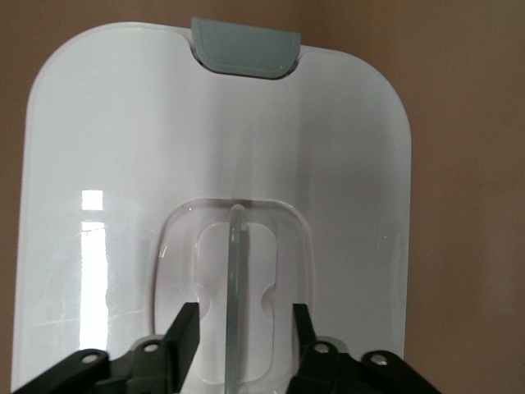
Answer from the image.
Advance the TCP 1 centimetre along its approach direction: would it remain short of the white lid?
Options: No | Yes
Yes
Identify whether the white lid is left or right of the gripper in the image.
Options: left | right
left
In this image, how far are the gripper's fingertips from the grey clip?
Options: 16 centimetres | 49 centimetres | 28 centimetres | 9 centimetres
16 centimetres
